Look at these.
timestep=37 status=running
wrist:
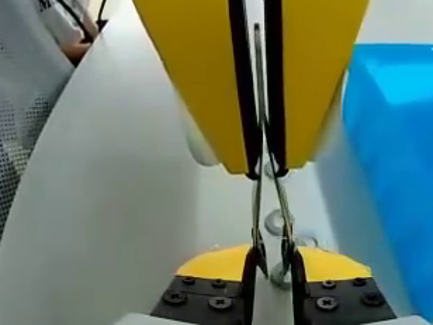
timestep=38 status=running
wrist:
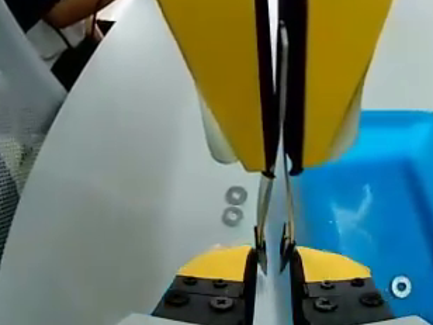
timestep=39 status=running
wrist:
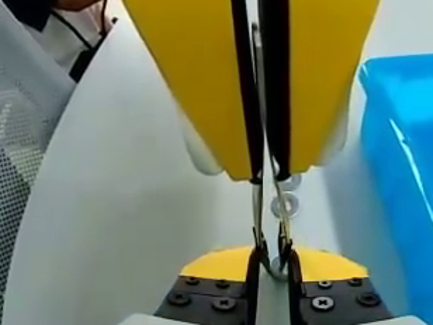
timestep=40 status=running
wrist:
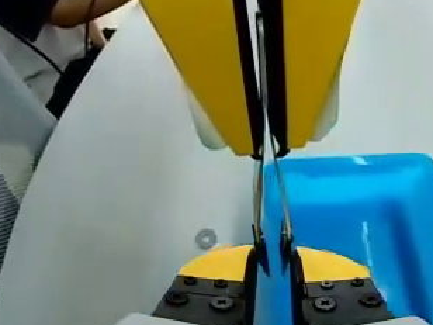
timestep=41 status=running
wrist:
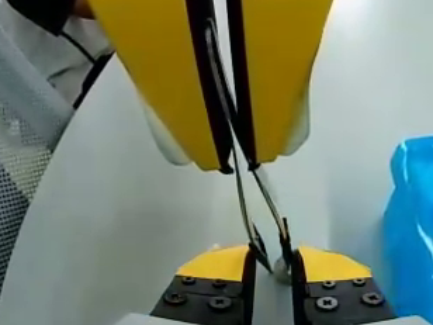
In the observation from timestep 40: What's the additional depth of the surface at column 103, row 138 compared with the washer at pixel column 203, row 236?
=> 2.8 inches.
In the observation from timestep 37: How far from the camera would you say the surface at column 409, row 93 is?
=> 7.0 inches.
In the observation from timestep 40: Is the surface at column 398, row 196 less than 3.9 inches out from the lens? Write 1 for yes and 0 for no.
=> 0
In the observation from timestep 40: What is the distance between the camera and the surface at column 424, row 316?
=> 5.9 inches.
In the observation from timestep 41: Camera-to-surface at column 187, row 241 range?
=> 6.2 inches.
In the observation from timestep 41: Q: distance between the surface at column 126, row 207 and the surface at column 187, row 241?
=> 1.9 inches.
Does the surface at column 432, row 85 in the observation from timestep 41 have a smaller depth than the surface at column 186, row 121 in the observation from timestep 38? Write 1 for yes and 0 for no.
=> 1
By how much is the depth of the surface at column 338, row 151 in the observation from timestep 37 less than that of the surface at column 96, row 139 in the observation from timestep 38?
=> 3.2 inches.
